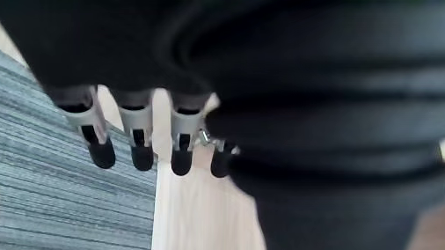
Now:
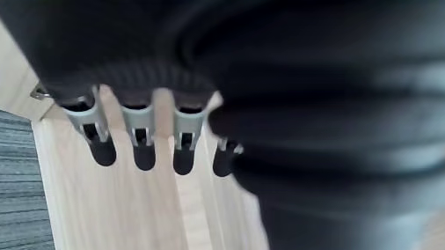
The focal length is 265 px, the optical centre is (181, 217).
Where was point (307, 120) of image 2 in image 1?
on the gripper
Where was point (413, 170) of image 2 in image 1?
on the gripper
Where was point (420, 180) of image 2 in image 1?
on the gripper
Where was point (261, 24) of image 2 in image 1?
on the gripper
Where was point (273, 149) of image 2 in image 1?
on the gripper
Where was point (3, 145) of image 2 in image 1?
[129, 177]
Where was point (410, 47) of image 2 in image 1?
on the gripper
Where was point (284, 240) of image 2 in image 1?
on the gripper
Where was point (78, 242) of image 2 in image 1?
out of view
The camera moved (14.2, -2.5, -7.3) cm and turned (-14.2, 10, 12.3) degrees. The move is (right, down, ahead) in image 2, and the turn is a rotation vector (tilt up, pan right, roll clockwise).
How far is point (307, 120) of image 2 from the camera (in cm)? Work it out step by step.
Same point in image 1: it moves with the camera, so can't triangulate
Depth ~ 4.3 cm
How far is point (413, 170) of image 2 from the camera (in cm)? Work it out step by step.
Same point in image 1: it moves with the camera, so can't triangulate
Depth ~ 4.3 cm
